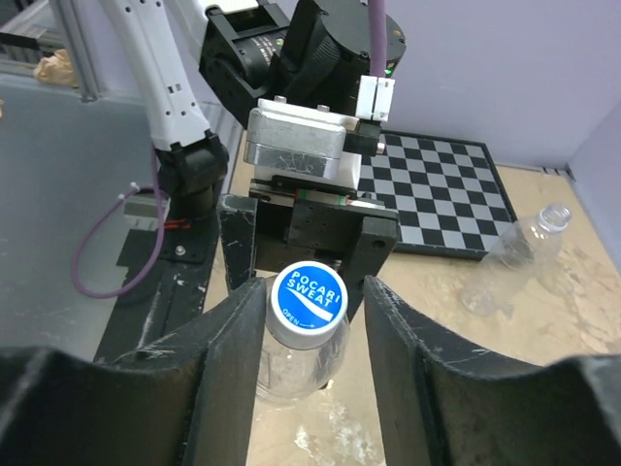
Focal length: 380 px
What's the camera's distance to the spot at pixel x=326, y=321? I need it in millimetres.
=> 136 mm.
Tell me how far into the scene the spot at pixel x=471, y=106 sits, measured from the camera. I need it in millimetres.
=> 773 mm.
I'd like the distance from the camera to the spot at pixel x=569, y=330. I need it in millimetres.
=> 583 mm.
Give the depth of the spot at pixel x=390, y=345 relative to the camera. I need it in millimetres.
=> 97 mm.
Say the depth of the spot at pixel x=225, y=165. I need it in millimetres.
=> 525 mm.
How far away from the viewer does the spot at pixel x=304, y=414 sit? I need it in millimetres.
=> 450 mm.
